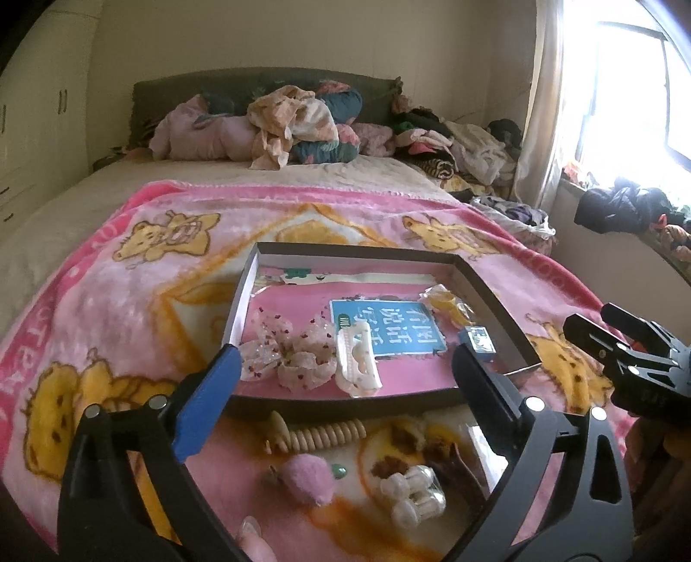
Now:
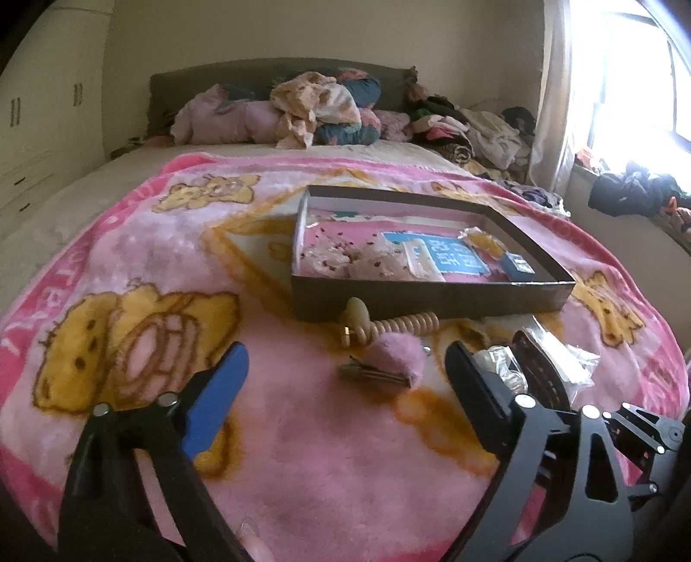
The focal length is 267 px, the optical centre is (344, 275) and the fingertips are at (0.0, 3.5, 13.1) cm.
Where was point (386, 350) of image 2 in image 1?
[294, 480]
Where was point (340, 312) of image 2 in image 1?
[264, 419]
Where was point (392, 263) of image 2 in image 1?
[318, 373]
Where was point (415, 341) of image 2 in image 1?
[324, 469]
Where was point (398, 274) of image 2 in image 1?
[323, 385]
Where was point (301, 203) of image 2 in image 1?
[247, 266]
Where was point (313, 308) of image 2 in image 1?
[240, 413]
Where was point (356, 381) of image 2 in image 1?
[276, 488]
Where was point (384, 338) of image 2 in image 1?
[293, 466]
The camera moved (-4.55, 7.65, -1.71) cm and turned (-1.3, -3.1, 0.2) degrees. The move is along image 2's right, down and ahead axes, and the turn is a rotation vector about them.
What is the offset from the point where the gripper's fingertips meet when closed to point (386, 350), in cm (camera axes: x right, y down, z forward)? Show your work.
Same point in image 1: (294, 480)
Lens distortion: too large to triangulate
Depth by eye ≈ 14.3 cm
Right of the camera ≈ 2.3 cm
Down from the camera ≈ 4.2 cm
Offset = (right, down, depth) - fingertips = (2.3, 4.2, 14.3) - (0.0, 3.5, 13.1) = (2.3, 0.7, 1.2) cm
Between the fingers? maybe
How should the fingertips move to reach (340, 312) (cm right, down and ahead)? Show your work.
Same point in image 1: (264, 419)
Lens distortion: too large to triangulate
Depth by eye ≈ 19.4 cm
Right of the camera = (x - centre x) · depth / focal length = (340 - 344) · 19.4 / 267 = -0.3 cm
Down from the camera = (y - centre y) · depth / focal length = (312 - 275) · 19.4 / 267 = 2.7 cm
Offset = (right, down, depth) - fingertips = (-0.3, 2.7, 19.4) - (0.0, 3.5, 13.1) = (-0.3, -0.8, 6.3) cm
Between the fingers? no
